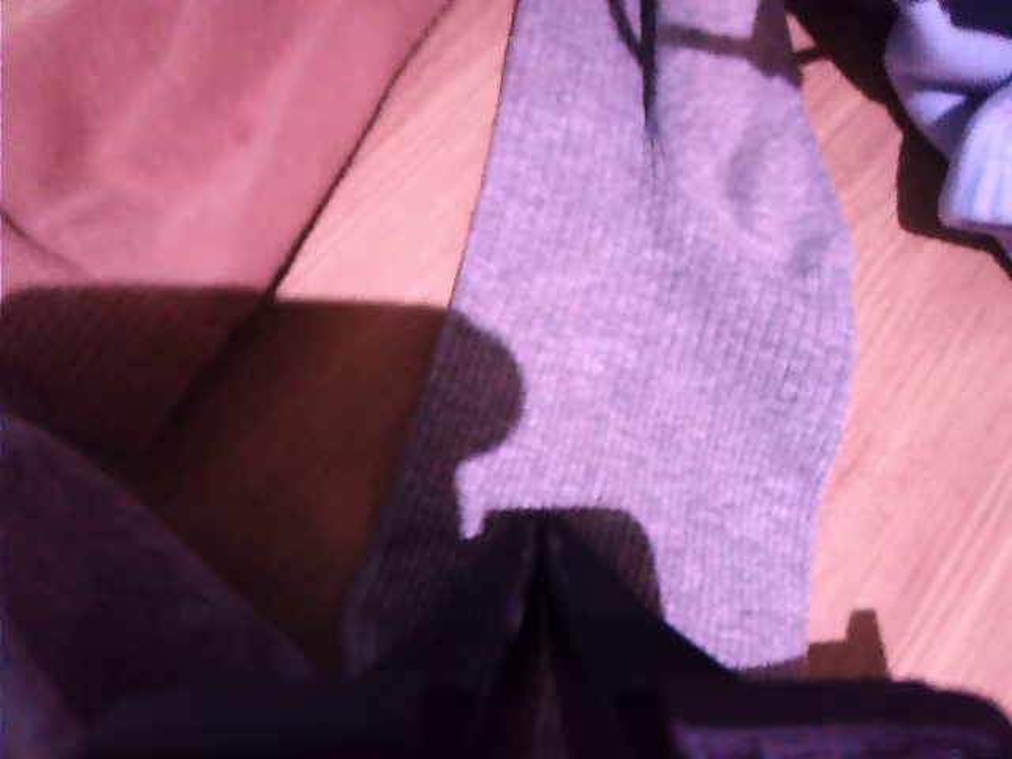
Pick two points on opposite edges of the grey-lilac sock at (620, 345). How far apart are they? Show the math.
Real size ≈ 7.9 cm
Edge pixels: (451, 318), (848, 383)
Size in the image = sqrt((848 - 451)^2 + (383 - 318)^2) = 402 px
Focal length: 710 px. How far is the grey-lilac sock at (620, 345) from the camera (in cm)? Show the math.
Depth = focal length * real size / size in the image = 710 * 7.9 / 402 = 14.0 cm
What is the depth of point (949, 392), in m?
0.157
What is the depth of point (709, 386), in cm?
14.2
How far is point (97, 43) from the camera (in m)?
0.134
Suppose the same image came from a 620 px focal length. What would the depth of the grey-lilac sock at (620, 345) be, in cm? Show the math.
Depth = focal length * real size / size in the image = 620 * 7.9 / 402 = 12.2 cm
